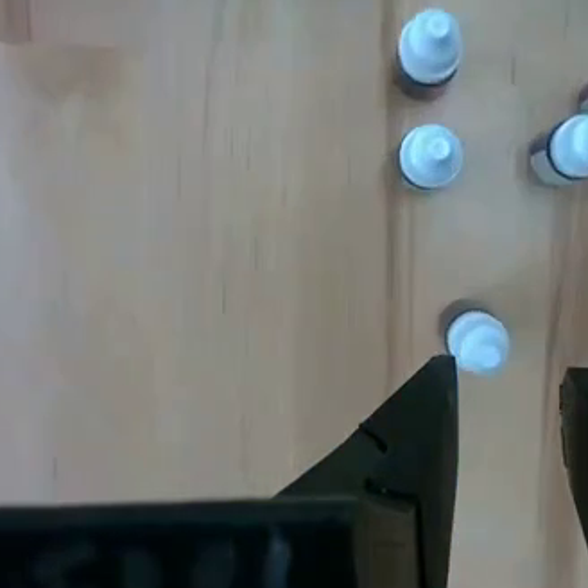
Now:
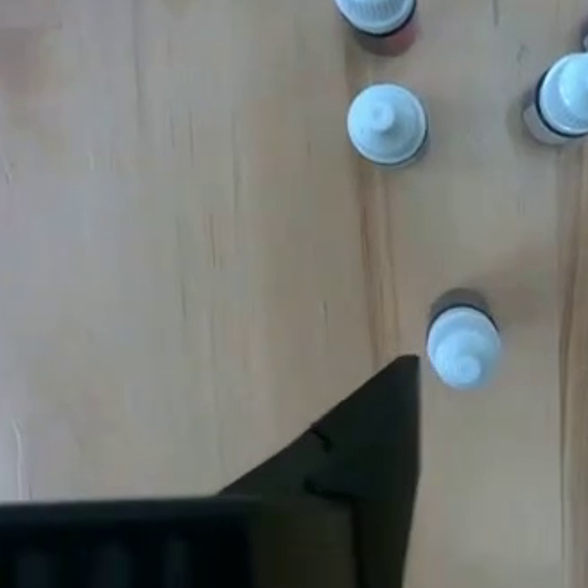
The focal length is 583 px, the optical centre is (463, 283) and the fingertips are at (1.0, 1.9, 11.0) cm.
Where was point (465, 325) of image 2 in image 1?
[485, 322]
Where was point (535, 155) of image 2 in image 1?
[536, 192]
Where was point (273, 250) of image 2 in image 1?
[309, 255]
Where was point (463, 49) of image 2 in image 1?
[484, 100]
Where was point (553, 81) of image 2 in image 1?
[566, 134]
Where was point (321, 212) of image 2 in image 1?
[355, 225]
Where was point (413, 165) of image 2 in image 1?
[436, 192]
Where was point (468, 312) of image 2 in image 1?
[483, 317]
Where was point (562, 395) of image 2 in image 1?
[546, 391]
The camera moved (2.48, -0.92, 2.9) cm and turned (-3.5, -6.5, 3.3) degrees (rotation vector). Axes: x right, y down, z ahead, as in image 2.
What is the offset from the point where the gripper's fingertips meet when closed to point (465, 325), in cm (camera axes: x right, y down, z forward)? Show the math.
In image 1: (485, 322)
Lens distortion: small
Corrected for the turn = (485, 322) rotated by (3.5, 6.5, -3.3) degrees = (553, 283)
Disparity in x = 553 - 465 = 88 px
Pixels from centre = 553 - 463 = 90 px
Depth = (focal length * move right - pixels from centre * move ahead) / disparity = (583 * 2.48 - 90 * 2.9) / 88 = (1445.84 - 261) / 88 = 1184.84 / 88 = 13.5 cm
Right of the camera = (x - centre x) * depth / focal length = (465 - 463) * 13.5 / 583 = 0.0 cm
Down from the camera = (y - centre y) * depth / focal length = (325 - 283) * 13.5 / 583 = 1.0 cm
From the fingertips = (right, down, depth) - fingertips = (0.0, 1.0, 13.5) - (1.0, 1.9, 11.0) = (-1.0, -0.9, 2.5) cm
Between the fingers? no
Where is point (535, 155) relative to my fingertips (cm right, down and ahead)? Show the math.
In image 1: (536, 192)
Lens distortion: small
Corrected for the turn = (536, 192) rotated by (3.5, 6.5, -3.3) degrees = (599, 147)
Disparity in x = 599 - 535 = 64 px
Pixels from centre = 599 - 463 = 136 px
Depth = (focal length * move right - pixels from centre * move ahead) / disparity = (583 * 2.48 - 136 * 2.9) / 64 = (1445.84 - 394.4) / 64 = 1051.44 / 64 = 16.4 cm
Right of the camera = (x - centre x) * depth / focal length = (535 - 463) * 16.4 / 583 = 2.0 cm
Down from the camera = (y - centre y) * depth / focal length = (155 - 283) * 16.4 / 583 = -3.6 cm
From the fingertips = (right, down, depth) - fingertips = (2.0, -3.6, 16.4) - (1.0, 1.9, 11.0) = (1.0, -5.5, 5.4) cm
Between the fingers? no
